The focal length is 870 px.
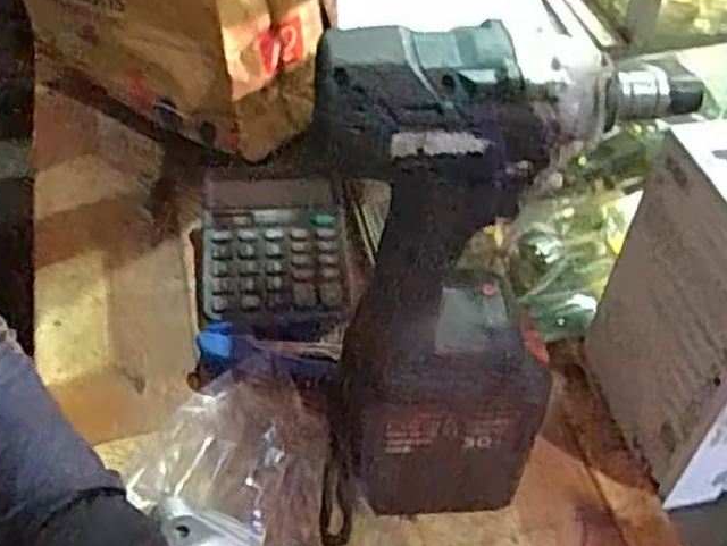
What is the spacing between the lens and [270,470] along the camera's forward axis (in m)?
0.55

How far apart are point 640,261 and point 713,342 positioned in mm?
88

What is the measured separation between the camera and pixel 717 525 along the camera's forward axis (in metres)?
0.58

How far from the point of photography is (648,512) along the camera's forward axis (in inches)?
22.84

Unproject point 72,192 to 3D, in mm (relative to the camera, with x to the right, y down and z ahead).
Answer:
(-274, -76, 817)

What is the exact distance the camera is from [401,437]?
516mm

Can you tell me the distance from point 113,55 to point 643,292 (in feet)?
1.73

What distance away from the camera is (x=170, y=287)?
720 mm

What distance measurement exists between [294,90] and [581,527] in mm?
462

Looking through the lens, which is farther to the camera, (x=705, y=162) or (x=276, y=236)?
(x=276, y=236)

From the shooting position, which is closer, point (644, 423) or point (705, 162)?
point (705, 162)

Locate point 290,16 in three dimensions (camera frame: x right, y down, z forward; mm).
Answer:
(-64, -222, 760)

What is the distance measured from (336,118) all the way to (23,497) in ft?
0.68

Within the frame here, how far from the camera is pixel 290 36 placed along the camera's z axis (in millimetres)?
766

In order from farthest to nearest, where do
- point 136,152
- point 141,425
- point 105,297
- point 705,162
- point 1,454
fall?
1. point 136,152
2. point 105,297
3. point 141,425
4. point 705,162
5. point 1,454

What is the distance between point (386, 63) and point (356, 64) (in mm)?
12

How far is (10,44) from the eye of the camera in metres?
2.33

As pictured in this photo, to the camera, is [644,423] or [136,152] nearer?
[644,423]

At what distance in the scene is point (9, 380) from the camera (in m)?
0.39

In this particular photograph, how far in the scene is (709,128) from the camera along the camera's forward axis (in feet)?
1.73

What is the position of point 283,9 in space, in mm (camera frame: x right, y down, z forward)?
(-69, -227, 756)

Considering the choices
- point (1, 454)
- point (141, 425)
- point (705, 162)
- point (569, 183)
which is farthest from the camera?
point (141, 425)

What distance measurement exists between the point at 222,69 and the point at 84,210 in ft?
0.59
